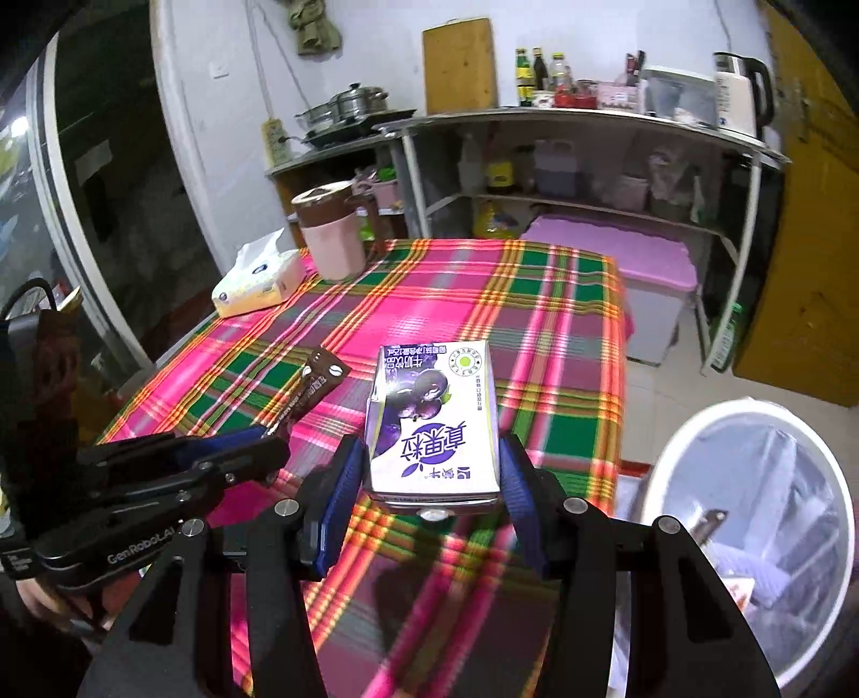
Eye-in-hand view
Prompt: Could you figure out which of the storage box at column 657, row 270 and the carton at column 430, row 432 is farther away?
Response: storage box

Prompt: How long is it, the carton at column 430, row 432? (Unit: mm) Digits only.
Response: 75

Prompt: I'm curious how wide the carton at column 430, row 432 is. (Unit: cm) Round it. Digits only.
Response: 5

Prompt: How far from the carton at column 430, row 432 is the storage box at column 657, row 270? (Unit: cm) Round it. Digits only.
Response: 88

